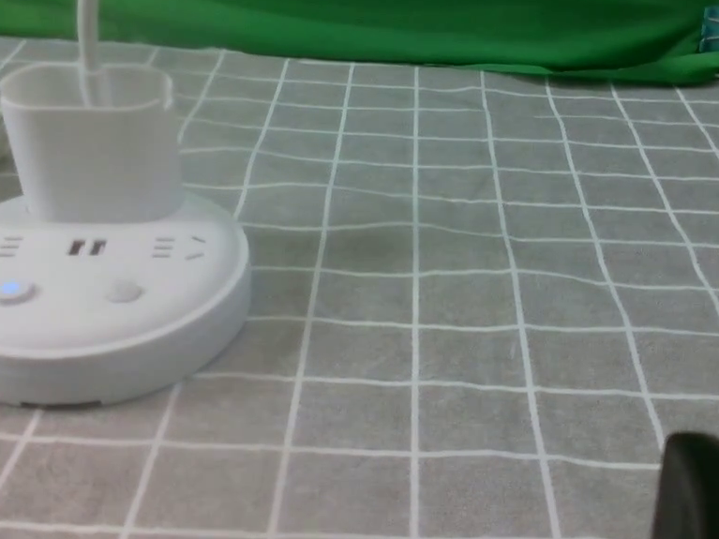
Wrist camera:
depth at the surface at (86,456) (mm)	320
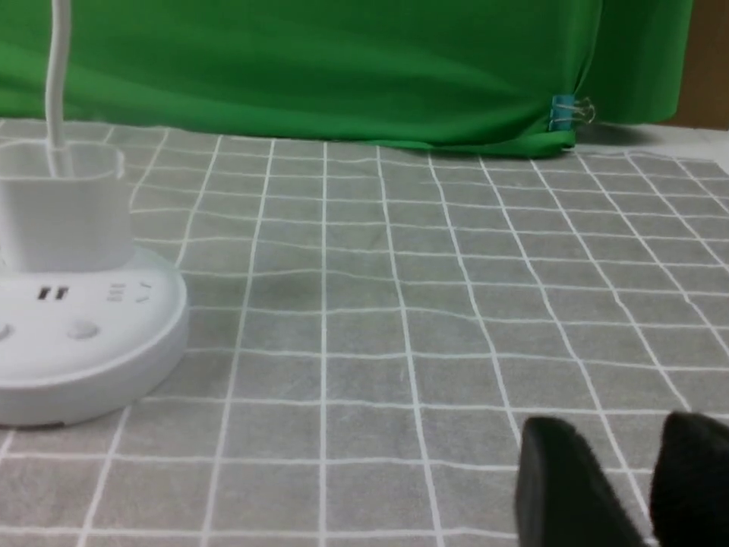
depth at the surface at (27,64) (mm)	618
